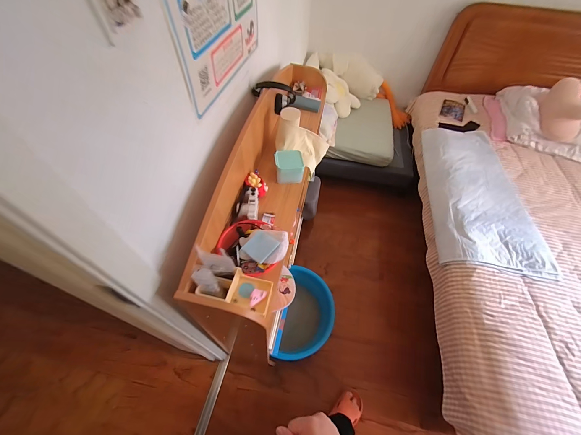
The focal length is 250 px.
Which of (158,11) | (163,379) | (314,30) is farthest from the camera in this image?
(314,30)

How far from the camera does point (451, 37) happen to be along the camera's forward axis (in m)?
1.667

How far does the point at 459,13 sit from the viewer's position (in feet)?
5.226

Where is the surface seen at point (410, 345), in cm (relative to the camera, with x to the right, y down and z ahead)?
(68.1, 72.9, 140.8)

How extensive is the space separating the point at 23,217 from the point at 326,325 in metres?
1.179

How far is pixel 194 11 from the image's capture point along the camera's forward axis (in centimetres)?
51.7

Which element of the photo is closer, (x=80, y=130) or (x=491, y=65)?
(x=80, y=130)

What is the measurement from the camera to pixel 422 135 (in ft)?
5.432

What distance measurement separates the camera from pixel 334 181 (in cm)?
186.8

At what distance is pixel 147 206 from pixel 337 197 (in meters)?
1.510

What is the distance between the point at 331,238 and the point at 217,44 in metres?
1.300

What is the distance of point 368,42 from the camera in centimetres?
196.2

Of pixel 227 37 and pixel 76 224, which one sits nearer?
pixel 76 224

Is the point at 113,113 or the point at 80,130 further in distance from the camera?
the point at 113,113

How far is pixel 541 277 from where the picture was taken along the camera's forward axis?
3.433 feet

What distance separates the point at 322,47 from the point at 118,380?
251.8 cm

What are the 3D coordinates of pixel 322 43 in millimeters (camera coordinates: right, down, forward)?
(252, -1383, 1968)

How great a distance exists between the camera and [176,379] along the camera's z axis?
1.184 m

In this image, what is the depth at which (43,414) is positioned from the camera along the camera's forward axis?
115.4 centimetres

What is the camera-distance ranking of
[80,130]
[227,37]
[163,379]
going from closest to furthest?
[80,130]
[227,37]
[163,379]

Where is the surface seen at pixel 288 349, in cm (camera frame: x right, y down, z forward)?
(-0.9, 65.2, 121.9)

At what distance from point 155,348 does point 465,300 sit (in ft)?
4.679

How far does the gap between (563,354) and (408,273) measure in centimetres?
81.6
